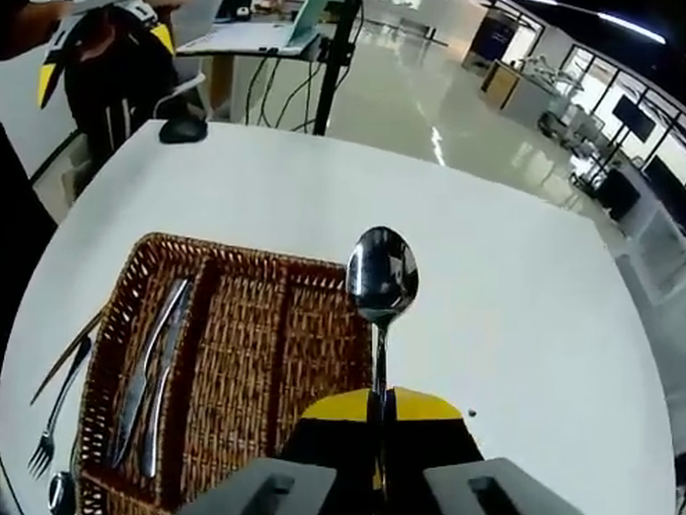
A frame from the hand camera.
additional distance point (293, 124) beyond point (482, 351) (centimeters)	186
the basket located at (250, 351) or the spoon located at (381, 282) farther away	basket
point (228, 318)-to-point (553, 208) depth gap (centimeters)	30
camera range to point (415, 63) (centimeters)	440
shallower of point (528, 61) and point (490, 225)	point (490, 225)
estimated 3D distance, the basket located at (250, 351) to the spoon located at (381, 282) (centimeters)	19
